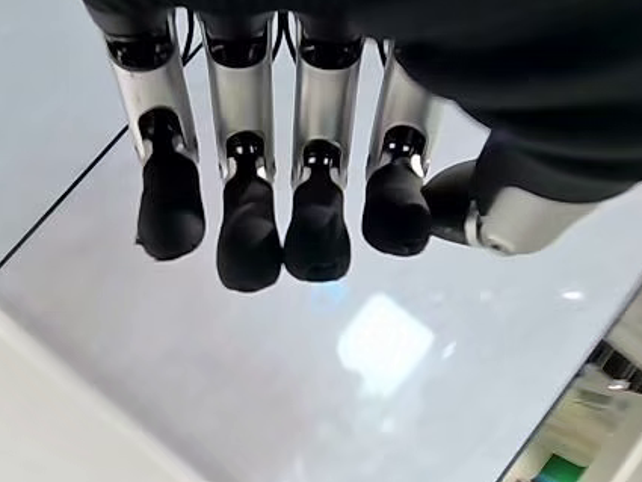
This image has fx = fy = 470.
(1) Say the depth of the point at (224, 435). Measure in mm. Reply in plain English.
Solution: The camera sees the point at (224, 435) at a depth of 512 millimetres.
(2) Would you say the point at (12, 176) or the point at (228, 147) is farther from the camera? Reply in plain English.
Solution: Of the point at (12, 176) and the point at (228, 147), the one farther from the camera is the point at (12, 176).
(3) Which lies at the greater depth: the point at (441, 373) or the point at (393, 86)? Reply in plain English.
Solution: From the camera's viewpoint, the farther of the point at (441, 373) and the point at (393, 86) is the point at (441, 373).
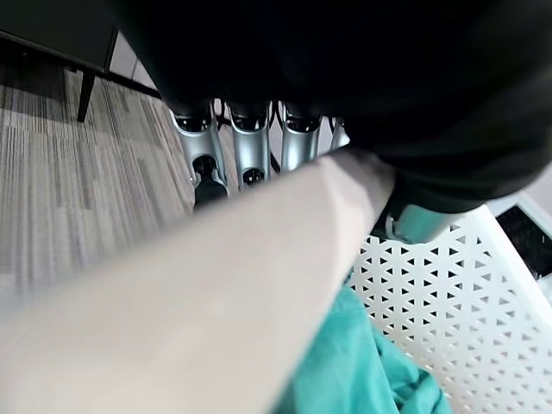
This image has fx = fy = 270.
(4) Say the depth of the point at (56, 148). Measure in mm. Reply in plain English.
Solution: The camera sees the point at (56, 148) at a depth of 802 millimetres.
(5) Would you say the point at (483, 263) or the point at (57, 148) is farther from the camera? Reply in plain English.
Solution: Of the point at (483, 263) and the point at (57, 148), the one farther from the camera is the point at (57, 148).
(6) Which lies at the greater depth: the point at (467, 349) or the point at (500, 178)? Reply in plain English.
Solution: From the camera's viewpoint, the farther of the point at (467, 349) and the point at (500, 178) is the point at (467, 349).
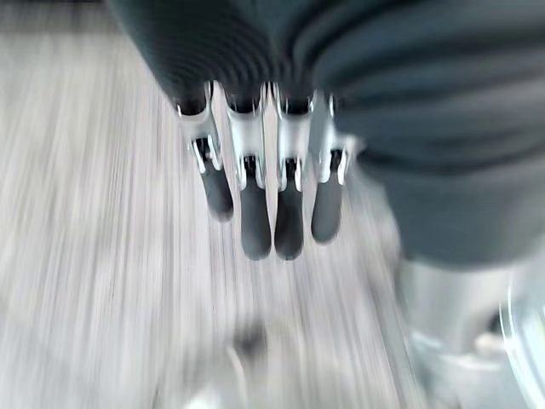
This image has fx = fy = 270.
(7) Say the depth of the point at (100, 332). Measure in mm. Reply in plain English.
Solution: The camera sees the point at (100, 332) at a depth of 498 millimetres.
(8) Would you say the point at (197, 204) or the point at (192, 293) is farther from the camera? Reply in plain English.
Solution: Of the point at (197, 204) and the point at (192, 293), the one farther from the camera is the point at (197, 204).
(9) Which lies at the greater depth: the point at (98, 239) or the point at (162, 67)? Reply in plain English.
Solution: From the camera's viewpoint, the farther of the point at (98, 239) and the point at (162, 67) is the point at (98, 239).
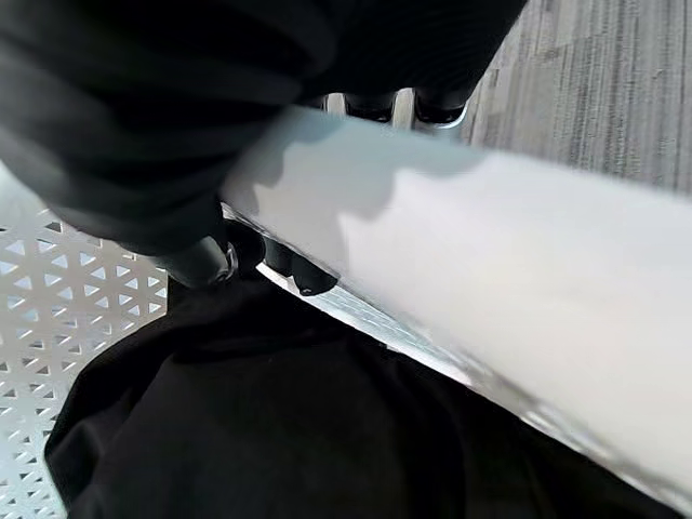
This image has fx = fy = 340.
(10) Say the depth of the point at (176, 258). Measure in mm. Reply in plain English.
Solution: The camera sees the point at (176, 258) at a depth of 76 millimetres.
(11) Would you say the point at (311, 183) or the point at (573, 50) is farther from the camera? Reply in plain English.
Solution: Of the point at (311, 183) and the point at (573, 50), the one farther from the camera is the point at (573, 50).
(12) Which lies at the greater depth: the point at (469, 122) or the point at (372, 145)? Reply in plain English.
Solution: From the camera's viewpoint, the farther of the point at (469, 122) and the point at (372, 145) is the point at (469, 122).
